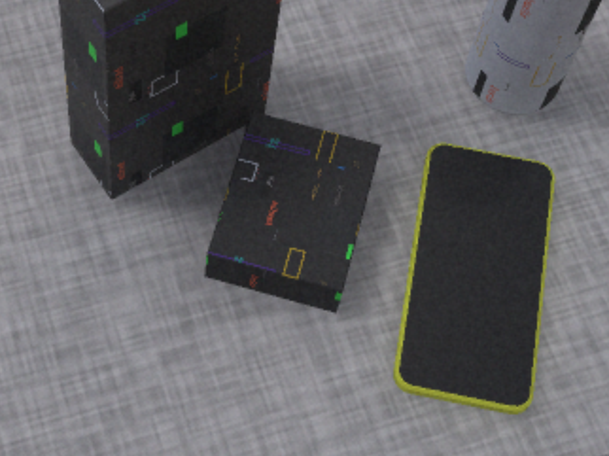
Prompt: Compute the depth of the box at (x=292, y=212) in camera coordinates.
Response: Somewhere near 0.751 m.

Prompt: How far from the camera would you say the phone at (x=475, y=279) is?
Response: About 0.767 m.

Prompt: I'd like the distance from the camera to the point at (x=398, y=157).
Response: The camera is 0.803 m from the point at (x=398, y=157).

Prompt: Let me know the depth of the can at (x=543, y=0).
Response: 0.724 m or so.

Prompt: Which is further off, the point at (x=598, y=46) or the point at (x=337, y=280)?
Response: That would be the point at (x=598, y=46).

Prompt: How far from the camera would you say the point at (x=347, y=176) is?
Response: Somewhere near 0.763 m.

Prompt: Checking: how far is the point at (x=156, y=277) from my camera right now?
Response: Its depth is about 0.758 m.

